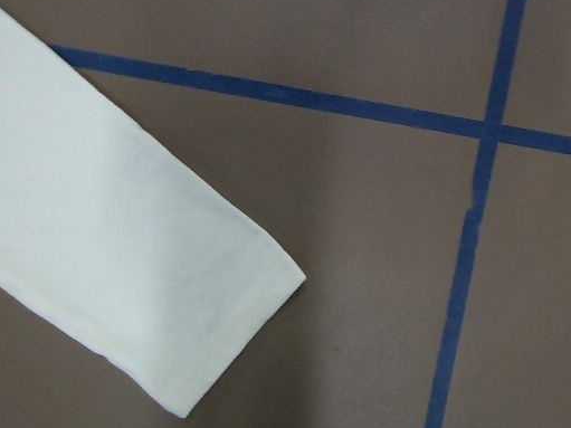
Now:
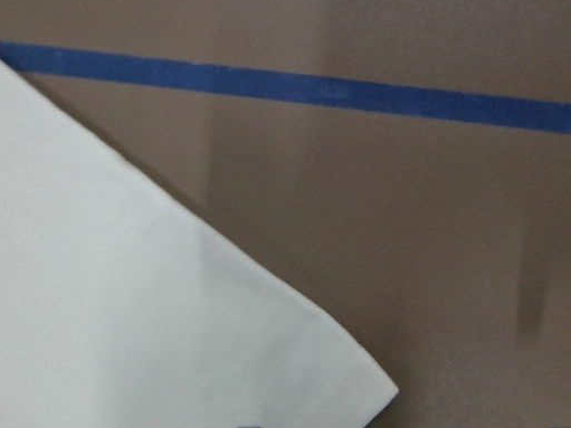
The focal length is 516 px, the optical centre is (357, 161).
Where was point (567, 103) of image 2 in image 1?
[417, 109]
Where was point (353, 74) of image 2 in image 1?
[290, 83]
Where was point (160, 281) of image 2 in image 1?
[160, 206]
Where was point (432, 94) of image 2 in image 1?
[338, 98]
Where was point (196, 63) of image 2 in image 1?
[191, 69]
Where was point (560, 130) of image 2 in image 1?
[413, 125]
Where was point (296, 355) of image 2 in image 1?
[245, 256]
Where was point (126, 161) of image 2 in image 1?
[142, 129]
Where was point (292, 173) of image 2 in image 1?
[248, 142]
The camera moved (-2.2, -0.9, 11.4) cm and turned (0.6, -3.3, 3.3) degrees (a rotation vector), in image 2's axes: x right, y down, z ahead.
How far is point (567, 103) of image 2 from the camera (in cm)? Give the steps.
Match in image 1: (417, 109)
Lens distortion: small
With the camera's turn undone = (417, 109) rotated by (-0.6, 3.3, -3.3) degrees = (444, 110)
Shift in x = 444 − 567 = -123 px
Pixels from centre = 444 − 357 = 87 px
Depth = (focal length × move right − pixels from centre × move ahead) ÷ shift = (516 × (-2.2) − 87 × 11.4) ÷ (-123) = (-1135.2 − 991.8) ÷ (-123) = -2127 ÷ (-123) = 17.3 cm
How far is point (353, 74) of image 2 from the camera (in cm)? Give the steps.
Match in image 1: (290, 83)
Lens distortion: small
With the camera's turn undone = (290, 83) rotated by (-0.6, 3.3, -3.3) degrees = (316, 92)
Shift in x = 316 − 353 = -37 px
Pixels from centre = 316 − 357 = -41 px
Depth = (focal length × move right − pixels from centre × move ahead) ÷ shift = (516 × (-2.2) − (-41) × 11.4) ÷ (-37) = (-1135.2 − (-467.4)) ÷ (-37) = -667.8 ÷ (-37) = 18.0 cm
